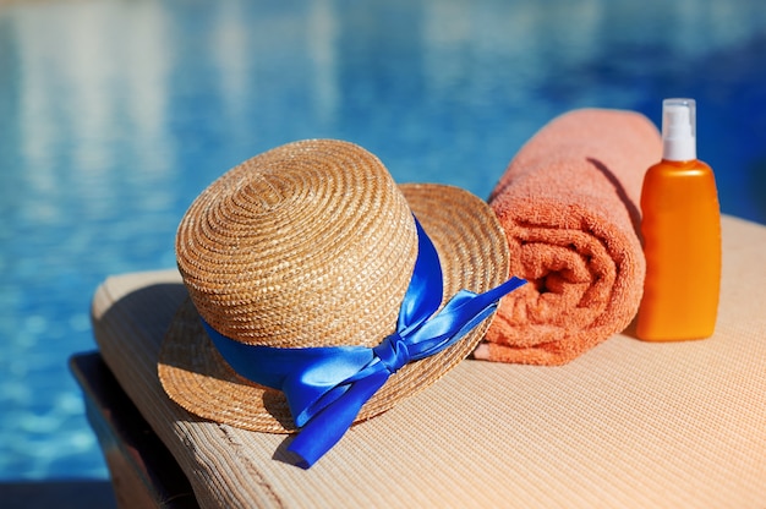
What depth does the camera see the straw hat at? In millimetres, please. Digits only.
1050
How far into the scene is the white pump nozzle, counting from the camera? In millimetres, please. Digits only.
1124
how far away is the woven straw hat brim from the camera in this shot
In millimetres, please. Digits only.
1098
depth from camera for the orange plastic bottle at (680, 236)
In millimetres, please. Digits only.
1146
